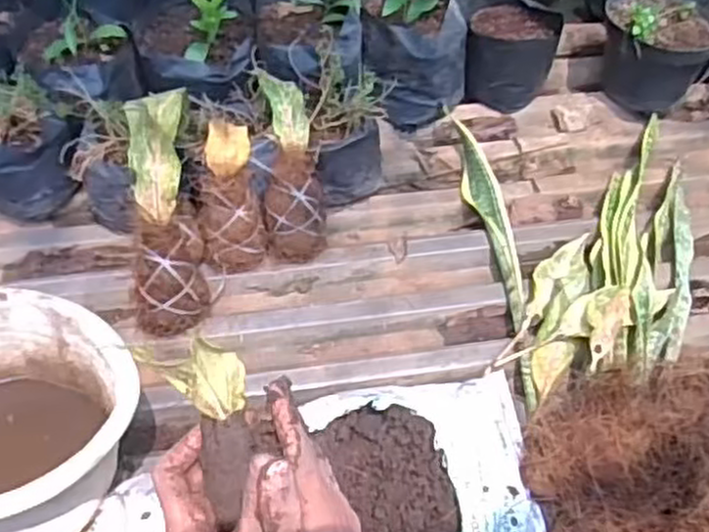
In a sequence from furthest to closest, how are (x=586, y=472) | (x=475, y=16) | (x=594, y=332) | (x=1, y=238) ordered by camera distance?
(x=475, y=16) > (x=1, y=238) > (x=594, y=332) > (x=586, y=472)

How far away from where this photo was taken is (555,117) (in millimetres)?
1096

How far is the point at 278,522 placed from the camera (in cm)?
39.5

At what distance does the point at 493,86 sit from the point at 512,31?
0.270ft

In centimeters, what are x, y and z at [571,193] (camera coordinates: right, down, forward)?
(29.5, -9.9, 101.2)

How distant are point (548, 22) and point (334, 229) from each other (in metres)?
0.420

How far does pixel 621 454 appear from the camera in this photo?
68.7 centimetres

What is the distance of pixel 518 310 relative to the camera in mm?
883

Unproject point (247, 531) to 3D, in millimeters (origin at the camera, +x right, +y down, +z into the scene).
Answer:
(-60, 150, 419)

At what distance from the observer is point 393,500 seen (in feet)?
2.316

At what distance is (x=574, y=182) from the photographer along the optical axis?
103.0cm

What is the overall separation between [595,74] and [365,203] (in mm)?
468

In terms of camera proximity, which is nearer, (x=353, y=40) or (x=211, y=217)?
(x=211, y=217)

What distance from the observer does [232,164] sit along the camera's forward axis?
85.2cm

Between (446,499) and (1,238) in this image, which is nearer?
(446,499)

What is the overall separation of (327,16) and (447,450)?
60.8cm

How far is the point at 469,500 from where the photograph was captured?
689 millimetres

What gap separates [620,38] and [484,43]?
7.41 inches

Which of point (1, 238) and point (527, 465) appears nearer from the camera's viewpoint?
point (527, 465)

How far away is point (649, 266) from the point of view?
3.007 ft

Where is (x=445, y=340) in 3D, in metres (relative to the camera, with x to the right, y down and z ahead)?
(0.109, 0.090, 0.891)

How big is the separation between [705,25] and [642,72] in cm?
10.9

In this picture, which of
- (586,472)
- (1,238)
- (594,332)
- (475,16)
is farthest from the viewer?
(475,16)
